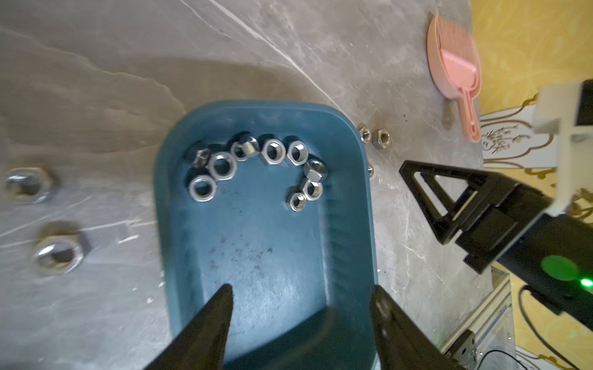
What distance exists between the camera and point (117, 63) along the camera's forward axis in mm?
157

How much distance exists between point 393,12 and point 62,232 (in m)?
0.441

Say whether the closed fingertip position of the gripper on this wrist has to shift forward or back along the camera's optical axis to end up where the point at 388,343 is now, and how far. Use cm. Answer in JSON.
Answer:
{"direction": "back", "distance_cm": 1.8}

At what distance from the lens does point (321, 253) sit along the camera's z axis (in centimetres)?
24.0

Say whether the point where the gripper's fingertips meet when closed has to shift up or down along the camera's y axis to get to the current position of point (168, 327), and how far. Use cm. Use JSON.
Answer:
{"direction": "down", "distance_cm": 6.5}

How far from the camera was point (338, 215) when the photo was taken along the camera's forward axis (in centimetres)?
22.6

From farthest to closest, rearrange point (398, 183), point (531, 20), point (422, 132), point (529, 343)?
point (529, 343) > point (531, 20) > point (422, 132) > point (398, 183)

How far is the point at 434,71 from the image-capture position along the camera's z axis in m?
0.346

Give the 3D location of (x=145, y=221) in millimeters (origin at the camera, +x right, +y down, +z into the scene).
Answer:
(-121, 31, 165)

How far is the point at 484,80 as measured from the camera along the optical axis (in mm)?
485

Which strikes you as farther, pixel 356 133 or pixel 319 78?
pixel 319 78

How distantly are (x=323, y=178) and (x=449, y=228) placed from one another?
117mm

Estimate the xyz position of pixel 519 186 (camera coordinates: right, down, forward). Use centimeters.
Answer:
(15.9, 0.5, 14.8)

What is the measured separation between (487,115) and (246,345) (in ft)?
2.136

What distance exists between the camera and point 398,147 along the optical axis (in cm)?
31.1

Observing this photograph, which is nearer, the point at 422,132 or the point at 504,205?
the point at 504,205

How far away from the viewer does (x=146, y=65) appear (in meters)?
0.165

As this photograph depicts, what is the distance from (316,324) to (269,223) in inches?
4.88

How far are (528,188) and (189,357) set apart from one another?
21.6 cm

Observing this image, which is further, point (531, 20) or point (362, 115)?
point (531, 20)

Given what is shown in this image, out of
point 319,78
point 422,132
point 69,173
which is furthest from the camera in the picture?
point 422,132

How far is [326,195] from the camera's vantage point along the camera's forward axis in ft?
0.772

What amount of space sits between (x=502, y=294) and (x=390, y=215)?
446 millimetres

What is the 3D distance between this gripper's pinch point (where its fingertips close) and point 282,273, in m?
0.130

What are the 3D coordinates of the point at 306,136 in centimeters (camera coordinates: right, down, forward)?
(0.9, -4.2, 21.7)

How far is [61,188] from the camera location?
0.142 metres

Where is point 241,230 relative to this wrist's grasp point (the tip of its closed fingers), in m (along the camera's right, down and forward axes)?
(-0.054, -0.005, 0.103)
